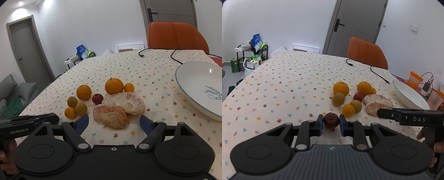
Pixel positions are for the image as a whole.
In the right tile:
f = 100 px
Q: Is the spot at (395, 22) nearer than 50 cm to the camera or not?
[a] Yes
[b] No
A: b
